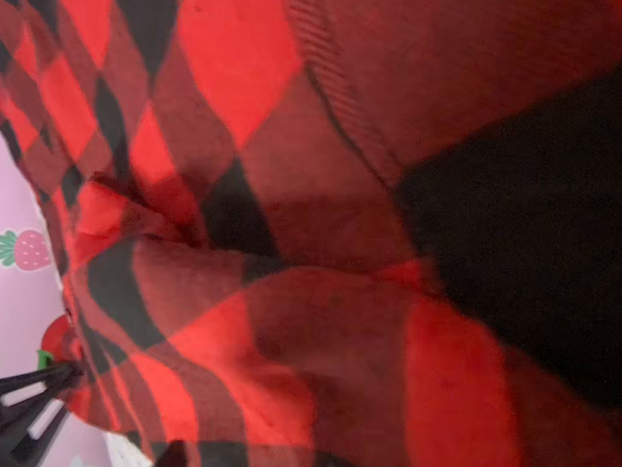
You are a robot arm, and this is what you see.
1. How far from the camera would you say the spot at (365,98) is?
7.2 centimetres
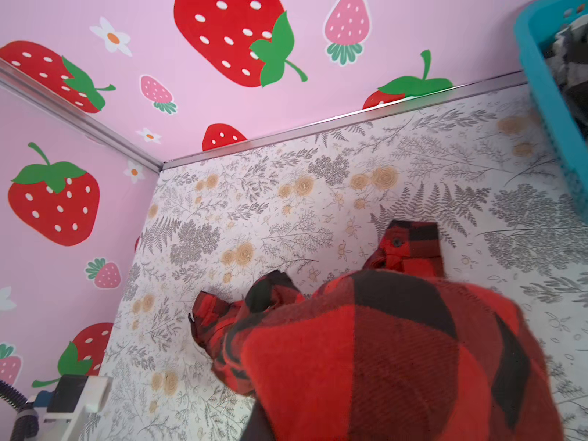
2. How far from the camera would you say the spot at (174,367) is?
48.0 centimetres
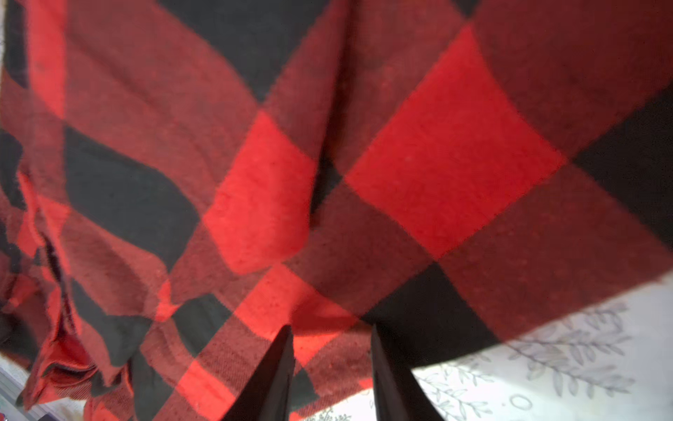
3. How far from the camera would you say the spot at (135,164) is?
6.4 centimetres
